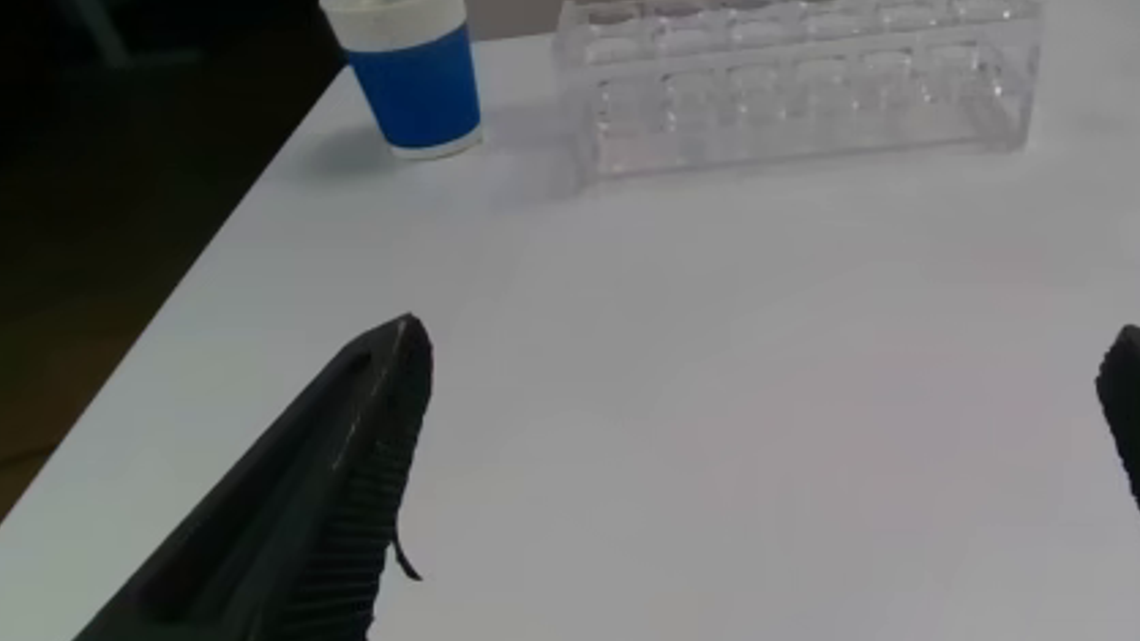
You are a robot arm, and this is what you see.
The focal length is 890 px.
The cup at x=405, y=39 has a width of 0.06 m.
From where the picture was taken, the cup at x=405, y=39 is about 0.47 m away.
